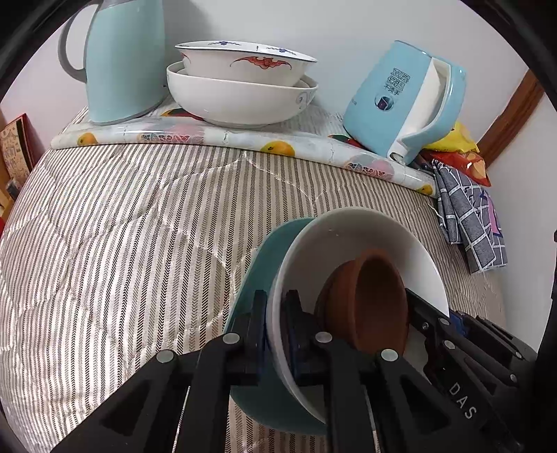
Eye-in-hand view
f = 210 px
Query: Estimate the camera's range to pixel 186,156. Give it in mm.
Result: 204
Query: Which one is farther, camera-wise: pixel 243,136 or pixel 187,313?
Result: pixel 243,136
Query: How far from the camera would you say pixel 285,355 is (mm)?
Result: 76
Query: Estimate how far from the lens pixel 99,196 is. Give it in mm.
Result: 156
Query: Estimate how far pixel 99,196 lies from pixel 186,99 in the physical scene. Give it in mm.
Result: 133
